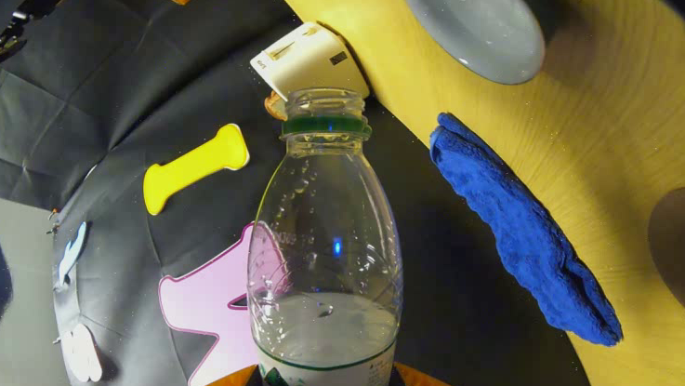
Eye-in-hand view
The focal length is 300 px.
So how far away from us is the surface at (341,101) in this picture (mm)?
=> Roughly 102 mm from the viewpoint.
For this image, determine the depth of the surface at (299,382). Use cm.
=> Looks like 8.4 cm.
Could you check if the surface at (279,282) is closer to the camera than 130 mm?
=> yep
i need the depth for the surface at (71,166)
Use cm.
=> Roughly 67.5 cm.
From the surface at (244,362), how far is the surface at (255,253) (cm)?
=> 38.9 cm
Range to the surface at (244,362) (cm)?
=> Depth: 36.3 cm.
